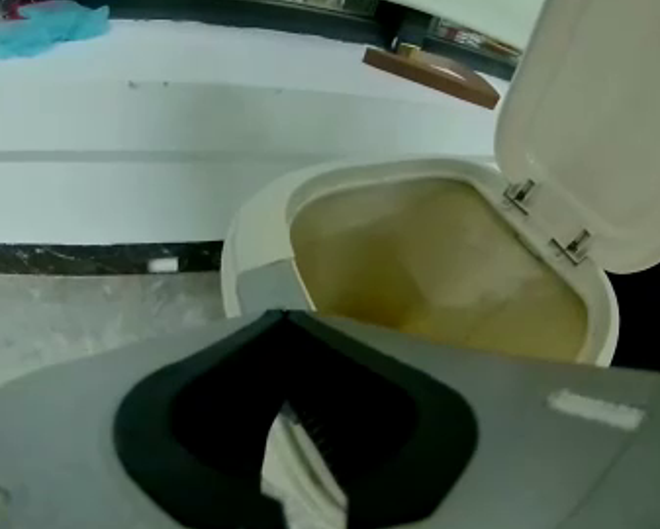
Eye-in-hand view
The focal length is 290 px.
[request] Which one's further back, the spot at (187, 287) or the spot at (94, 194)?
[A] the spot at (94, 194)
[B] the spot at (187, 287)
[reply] [B]
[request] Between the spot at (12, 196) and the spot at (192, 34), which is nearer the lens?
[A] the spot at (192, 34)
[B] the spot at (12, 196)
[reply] [B]
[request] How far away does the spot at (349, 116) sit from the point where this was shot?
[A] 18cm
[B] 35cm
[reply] [B]
